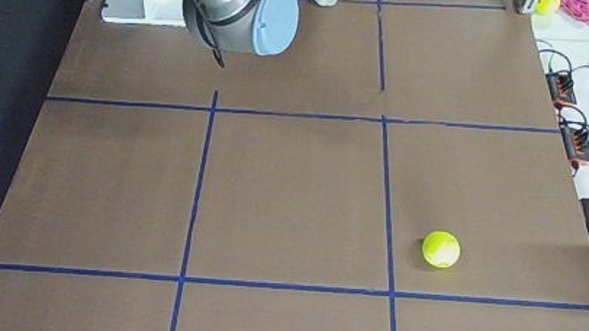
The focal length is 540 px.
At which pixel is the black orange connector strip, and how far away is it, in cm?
(576, 138), 128.8 cm
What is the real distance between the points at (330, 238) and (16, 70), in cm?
85.9
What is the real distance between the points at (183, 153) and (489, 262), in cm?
67.2
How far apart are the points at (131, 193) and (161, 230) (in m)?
0.111
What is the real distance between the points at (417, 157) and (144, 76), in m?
0.678
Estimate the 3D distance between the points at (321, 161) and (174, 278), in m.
0.391
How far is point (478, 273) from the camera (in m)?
1.032
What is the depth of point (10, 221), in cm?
109.0
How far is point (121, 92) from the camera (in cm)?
128.6
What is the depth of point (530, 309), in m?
0.990
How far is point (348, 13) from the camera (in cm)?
144.7
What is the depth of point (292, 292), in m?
1.009
